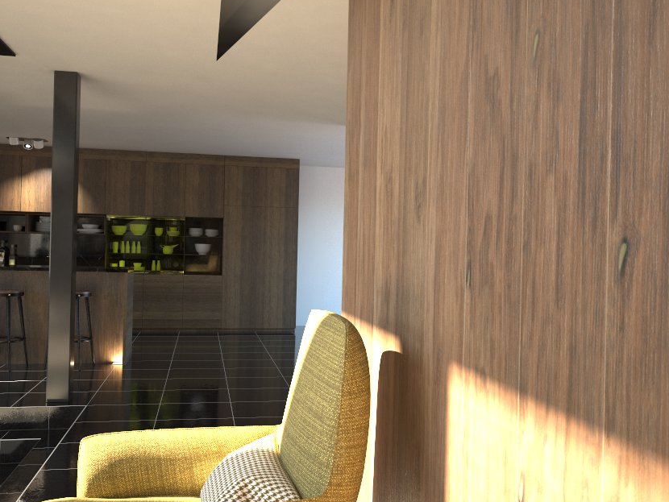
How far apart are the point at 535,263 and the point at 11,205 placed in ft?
34.2

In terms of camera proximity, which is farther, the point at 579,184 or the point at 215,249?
the point at 215,249

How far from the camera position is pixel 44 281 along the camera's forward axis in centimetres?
777

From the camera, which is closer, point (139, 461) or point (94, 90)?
point (139, 461)

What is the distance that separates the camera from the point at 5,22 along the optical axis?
15.2 feet

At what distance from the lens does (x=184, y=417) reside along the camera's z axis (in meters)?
5.43

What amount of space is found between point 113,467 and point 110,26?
3.26m

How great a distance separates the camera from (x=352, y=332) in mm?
1902

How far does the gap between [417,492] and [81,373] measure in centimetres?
596

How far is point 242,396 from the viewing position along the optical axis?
622 cm

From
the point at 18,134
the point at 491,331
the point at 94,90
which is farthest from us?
the point at 18,134

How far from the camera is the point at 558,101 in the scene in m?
1.22

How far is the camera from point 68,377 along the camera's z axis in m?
5.90

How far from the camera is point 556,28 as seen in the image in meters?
1.23

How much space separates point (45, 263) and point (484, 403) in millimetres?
10850

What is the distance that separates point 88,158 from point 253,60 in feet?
19.8

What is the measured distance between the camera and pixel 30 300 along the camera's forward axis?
7740 millimetres

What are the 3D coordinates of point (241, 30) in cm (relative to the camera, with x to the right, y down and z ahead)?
(-73, -175, 568)

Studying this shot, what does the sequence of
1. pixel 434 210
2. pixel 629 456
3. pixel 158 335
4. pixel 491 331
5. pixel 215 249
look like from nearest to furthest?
pixel 629 456 → pixel 491 331 → pixel 434 210 → pixel 158 335 → pixel 215 249

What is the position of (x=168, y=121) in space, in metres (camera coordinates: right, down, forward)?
(-1.87, -1.46, 8.11)

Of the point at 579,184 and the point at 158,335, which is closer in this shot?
the point at 579,184

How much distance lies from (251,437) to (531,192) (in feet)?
4.92

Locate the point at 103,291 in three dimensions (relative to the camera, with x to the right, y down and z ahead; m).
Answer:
(-2.51, 0.44, 7.87)
